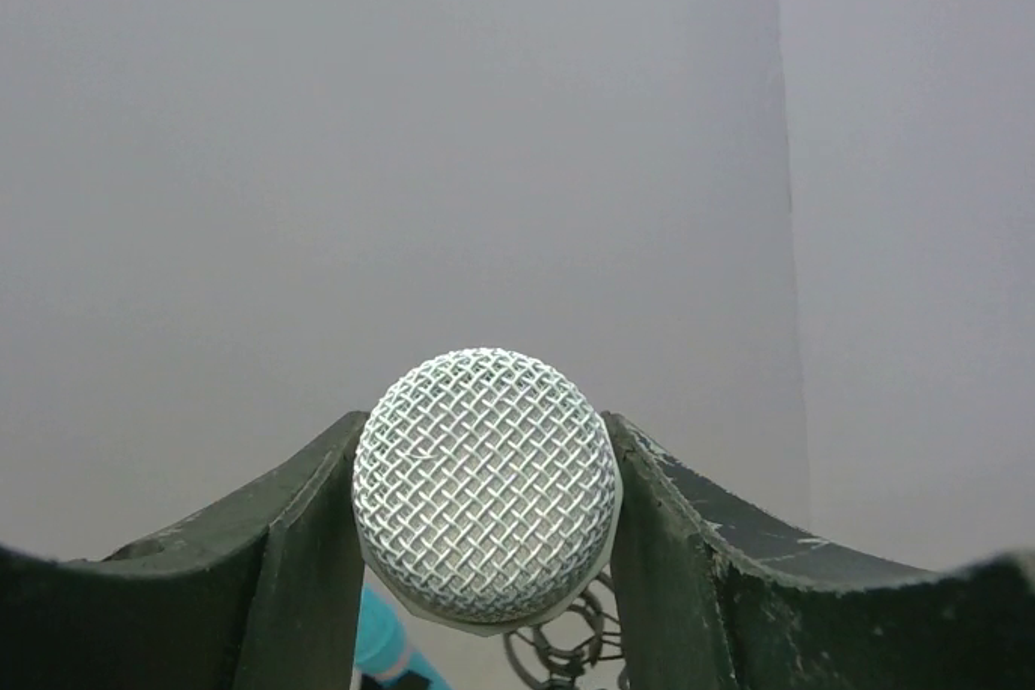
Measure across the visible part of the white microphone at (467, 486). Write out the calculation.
Physical size: about 4.4 cm
Edge pixels: (355, 462), (617, 520)
Size in pixels = sqrt((617 - 355)^2 + (520 - 462)^2) = 268 px
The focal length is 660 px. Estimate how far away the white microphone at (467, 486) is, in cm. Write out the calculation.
Depth = focal length * physical size / size in pixels = 660 * 4.4 / 268 = 10.8 cm
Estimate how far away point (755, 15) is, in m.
0.468
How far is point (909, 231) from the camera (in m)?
0.404
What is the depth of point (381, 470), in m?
0.109
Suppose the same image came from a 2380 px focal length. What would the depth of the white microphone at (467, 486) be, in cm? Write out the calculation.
Depth = focal length * physical size / size in pixels = 2380 * 4.4 / 268 = 39.1 cm
